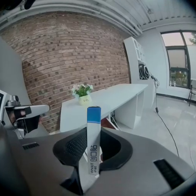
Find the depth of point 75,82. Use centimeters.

77.2 cm

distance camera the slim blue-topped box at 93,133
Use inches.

3.5 in

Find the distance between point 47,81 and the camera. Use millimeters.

568 mm

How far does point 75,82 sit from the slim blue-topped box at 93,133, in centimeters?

80.0 cm

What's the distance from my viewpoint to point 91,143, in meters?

0.089 m

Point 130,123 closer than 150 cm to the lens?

yes

